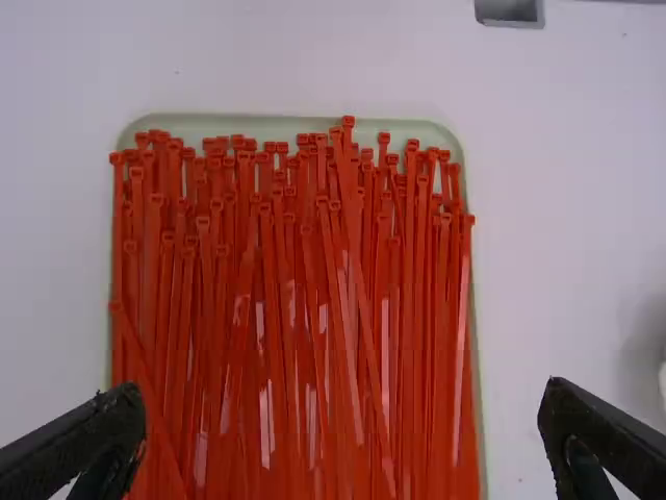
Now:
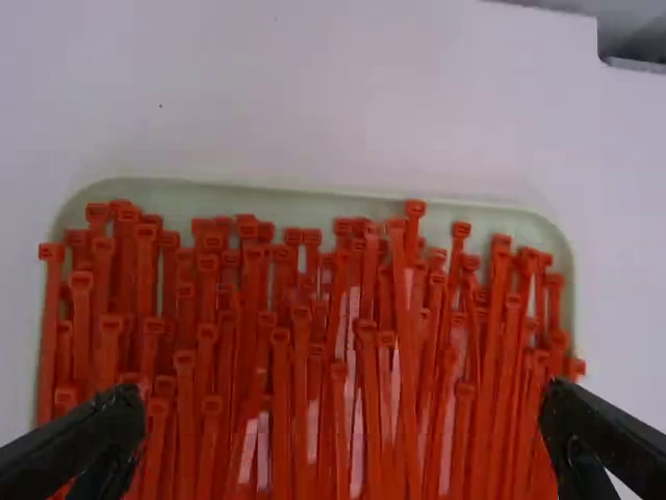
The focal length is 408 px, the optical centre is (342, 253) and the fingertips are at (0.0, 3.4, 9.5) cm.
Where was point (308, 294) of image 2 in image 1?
[281, 182]
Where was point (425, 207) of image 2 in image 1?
[355, 120]
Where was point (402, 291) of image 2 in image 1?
[343, 175]
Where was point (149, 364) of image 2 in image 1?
[181, 225]
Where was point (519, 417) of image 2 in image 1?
[434, 260]
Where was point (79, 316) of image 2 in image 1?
[136, 197]
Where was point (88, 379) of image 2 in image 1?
[143, 236]
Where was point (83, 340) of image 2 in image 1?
[139, 212]
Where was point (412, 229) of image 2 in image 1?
[347, 135]
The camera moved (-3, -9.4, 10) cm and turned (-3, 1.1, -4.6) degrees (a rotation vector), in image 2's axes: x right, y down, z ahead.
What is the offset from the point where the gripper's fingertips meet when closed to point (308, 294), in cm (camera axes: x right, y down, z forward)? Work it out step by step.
Match in image 1: (281, 182)
Lens distortion: small
With the camera's turn undone = (281, 182) rotated by (3, -1.1, 4.6) degrees = (279, 154)
Parallax in y = 154 − 294 = -140 px
Pixels from centre = 154 − 253 = -99 px
Depth = (focal length × move down − pixels from centre × move ahead) ÷ parallax = (408 × (-9.4) − (-99) × 10) ÷ (-140) = (-3835.2 − (-990)) ÷ (-140) = -2845.2 ÷ (-140) = 20.3 cm
Right of the camera = (x − centre x) × depth ÷ focal length = (308 − 342) × 20.3 ÷ 408 = -1.7 cm
Down from the camera = (y − centre y) × depth ÷ focal length = (294 − 253) × 20.3 ÷ 408 = 2.0 cm
Offset = (right, down, depth) − fingertips = (-1.7, 2.0, 20.3) − (0.0, 3.4, 9.5) = (-1.7, -1.4, 10.8) cm
If I closed now, would that point be between the fingertips? no
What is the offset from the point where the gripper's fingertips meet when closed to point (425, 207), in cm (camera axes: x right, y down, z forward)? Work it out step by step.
Match in image 1: (355, 120)
Lens distortion: small
With the camera's turn undone = (355, 120) rotated by (3, -1.1, 4.6) degrees = (359, 97)
Parallax in y = 97 − 207 = -110 px
Pixels from centre = 97 − 253 = -156 px
Depth = (focal length × move down − pixels from centre × move ahead) ÷ parallax = (408 × (-9.4) − (-156) × 10) ÷ (-110) = (-3835.2 − (-1560)) ÷ (-110) = -2275.2 ÷ (-110) = 20.7 cm
Right of the camera = (x − centre x) × depth ÷ focal length = (425 − 342) × 20.7 ÷ 408 = 4.2 cm
Down from the camera = (y − centre y) × depth ÷ focal length = (207 − 253) × 20.7 ÷ 408 = -2.3 cm
Offset = (right, down, depth) − fingertips = (4.2, -2.3, 20.7) − (0.0, 3.4, 9.5) = (4.2, -5.7, 11.2) cm
If I closed now, would that point be between the fingertips? no
